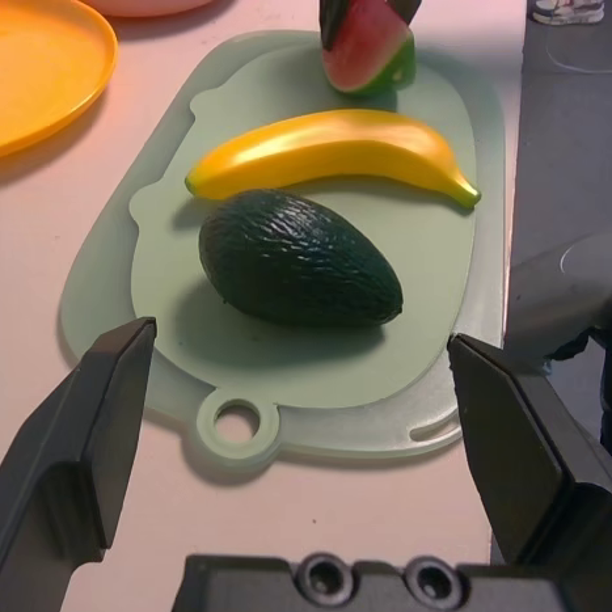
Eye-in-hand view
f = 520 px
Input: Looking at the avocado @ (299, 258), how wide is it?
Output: Approximately 53mm
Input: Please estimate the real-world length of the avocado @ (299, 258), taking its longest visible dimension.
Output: Approximately 93mm
